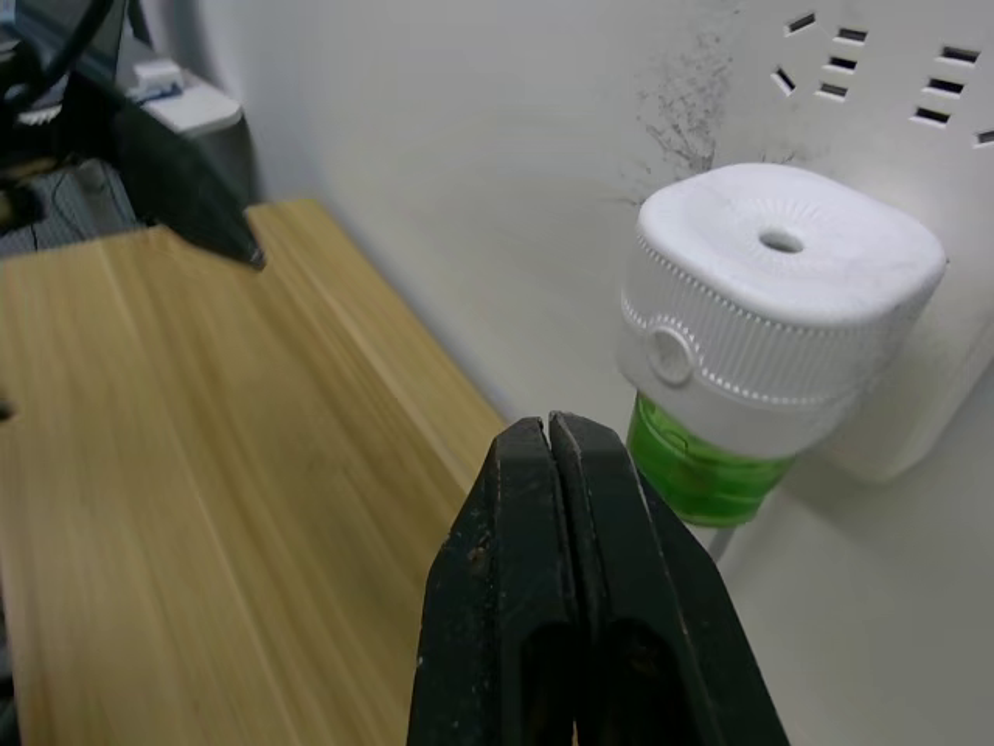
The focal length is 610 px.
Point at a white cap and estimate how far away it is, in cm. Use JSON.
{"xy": [778, 286], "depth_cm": 11.7}
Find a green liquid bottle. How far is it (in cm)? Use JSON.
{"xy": [716, 488], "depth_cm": 15.2}
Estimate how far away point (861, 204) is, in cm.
14.3
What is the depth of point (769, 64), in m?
0.157
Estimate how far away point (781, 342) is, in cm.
11.6
